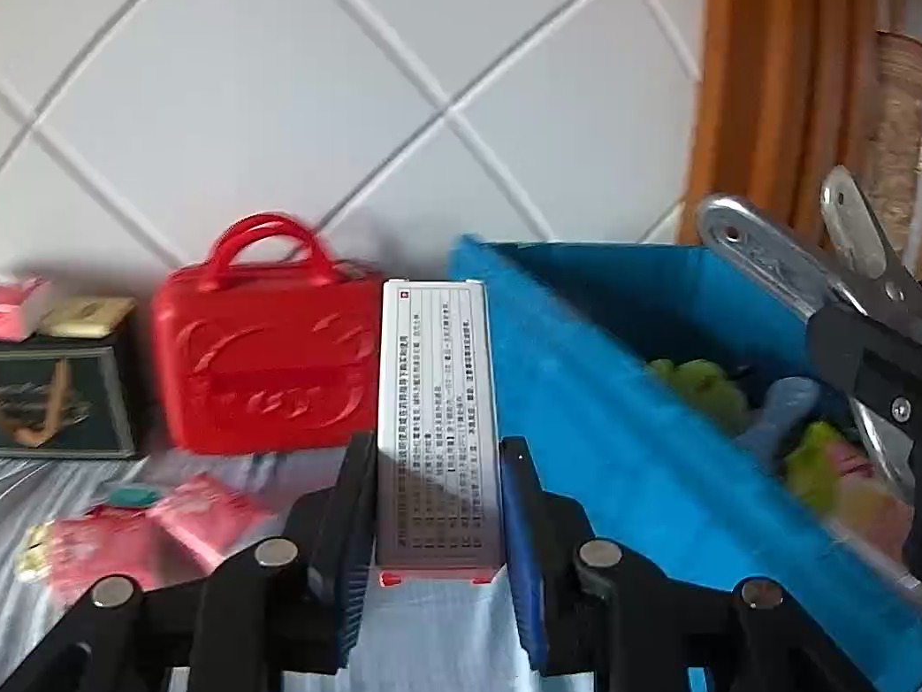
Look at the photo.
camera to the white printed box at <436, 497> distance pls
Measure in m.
0.103m.
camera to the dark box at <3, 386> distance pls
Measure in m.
0.519m.
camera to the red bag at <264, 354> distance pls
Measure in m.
0.601m.
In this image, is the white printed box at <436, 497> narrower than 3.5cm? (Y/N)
Y.
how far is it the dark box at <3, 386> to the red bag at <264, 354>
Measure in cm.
35.8cm.
